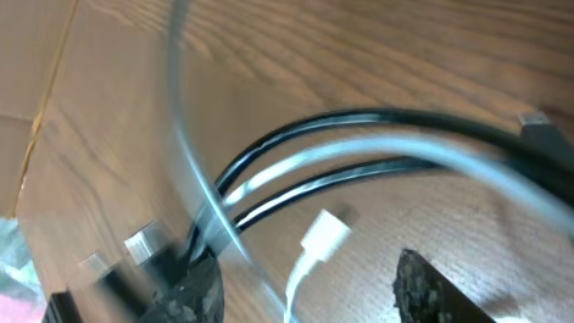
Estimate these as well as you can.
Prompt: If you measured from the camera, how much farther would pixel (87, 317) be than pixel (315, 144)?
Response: 229 millimetres

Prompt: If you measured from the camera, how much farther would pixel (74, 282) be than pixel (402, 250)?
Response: 332 millimetres

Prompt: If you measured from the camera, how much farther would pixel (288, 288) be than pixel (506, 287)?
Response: 98 millimetres

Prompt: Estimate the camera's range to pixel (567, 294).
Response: 175 millimetres

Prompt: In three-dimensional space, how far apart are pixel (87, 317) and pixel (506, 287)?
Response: 511 millimetres

